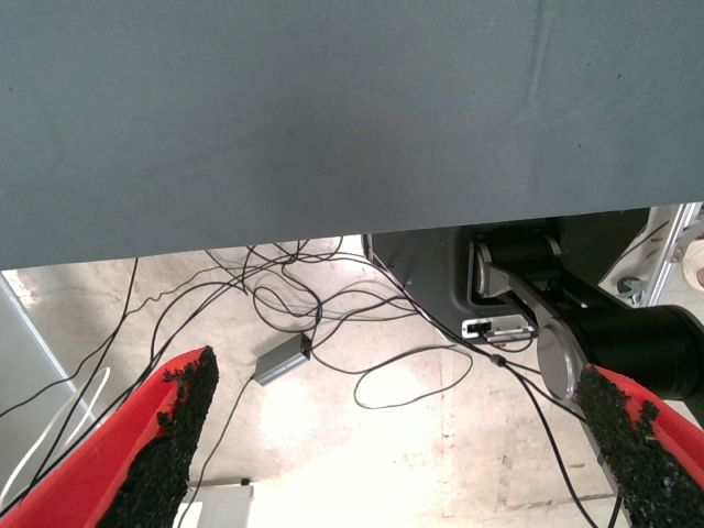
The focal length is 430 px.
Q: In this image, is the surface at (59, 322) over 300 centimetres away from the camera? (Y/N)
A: N
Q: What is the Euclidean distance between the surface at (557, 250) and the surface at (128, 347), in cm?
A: Around 133.1 centimetres.
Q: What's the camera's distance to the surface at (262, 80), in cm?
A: Close to 21.1 centimetres.
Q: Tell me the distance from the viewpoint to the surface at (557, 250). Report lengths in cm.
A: I'd say 87.1 centimetres.
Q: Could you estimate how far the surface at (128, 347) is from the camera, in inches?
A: Estimated at 55.8 inches.
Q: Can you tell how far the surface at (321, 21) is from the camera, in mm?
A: Approximately 199 millimetres.
